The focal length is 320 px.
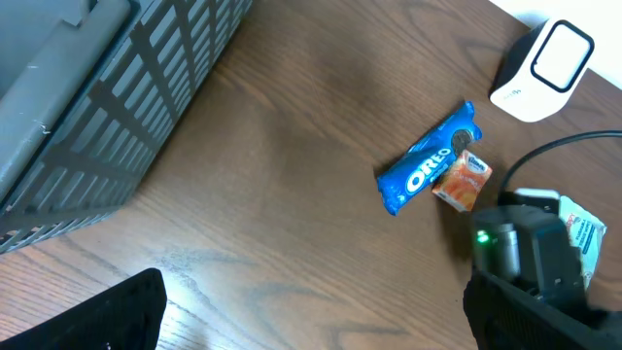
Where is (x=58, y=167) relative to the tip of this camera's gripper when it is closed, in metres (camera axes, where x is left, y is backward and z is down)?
(0.131, -0.067, -0.038)

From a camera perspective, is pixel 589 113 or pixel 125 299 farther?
pixel 589 113

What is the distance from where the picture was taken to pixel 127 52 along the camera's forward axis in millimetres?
163

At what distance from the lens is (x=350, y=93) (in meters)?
0.43

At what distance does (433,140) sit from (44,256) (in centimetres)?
47.9

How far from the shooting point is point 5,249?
178 millimetres

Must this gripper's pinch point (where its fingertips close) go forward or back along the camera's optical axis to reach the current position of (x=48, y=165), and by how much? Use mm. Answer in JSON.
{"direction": "forward", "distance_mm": 57}

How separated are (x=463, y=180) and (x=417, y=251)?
0.375 ft

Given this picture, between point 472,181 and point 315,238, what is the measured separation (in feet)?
0.75

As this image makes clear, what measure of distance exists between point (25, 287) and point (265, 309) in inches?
9.82

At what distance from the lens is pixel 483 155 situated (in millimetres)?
476

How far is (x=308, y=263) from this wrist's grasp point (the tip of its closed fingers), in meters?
0.31

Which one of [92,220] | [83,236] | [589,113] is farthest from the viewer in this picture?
[589,113]

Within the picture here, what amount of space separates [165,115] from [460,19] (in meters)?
0.46

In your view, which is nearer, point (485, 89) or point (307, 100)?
point (307, 100)

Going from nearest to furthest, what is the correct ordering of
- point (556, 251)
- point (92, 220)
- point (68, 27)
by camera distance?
point (68, 27) < point (556, 251) < point (92, 220)

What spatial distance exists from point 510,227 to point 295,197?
0.23 metres

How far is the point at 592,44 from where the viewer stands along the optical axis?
0.43 m

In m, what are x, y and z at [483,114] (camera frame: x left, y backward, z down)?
(-0.264, -0.485, -0.095)

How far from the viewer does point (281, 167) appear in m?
0.40

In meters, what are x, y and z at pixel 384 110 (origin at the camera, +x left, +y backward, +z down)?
(-0.100, -0.445, -0.092)

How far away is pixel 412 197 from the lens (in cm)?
43.8

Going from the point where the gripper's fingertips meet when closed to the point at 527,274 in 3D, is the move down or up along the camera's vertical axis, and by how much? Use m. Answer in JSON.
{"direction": "down", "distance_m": 0.045}

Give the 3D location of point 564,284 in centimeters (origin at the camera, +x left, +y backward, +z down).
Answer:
(-19.7, -24.5, 8.5)

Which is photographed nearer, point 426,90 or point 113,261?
point 113,261

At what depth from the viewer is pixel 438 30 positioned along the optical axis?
19.03 inches

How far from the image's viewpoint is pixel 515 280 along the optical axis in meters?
0.26
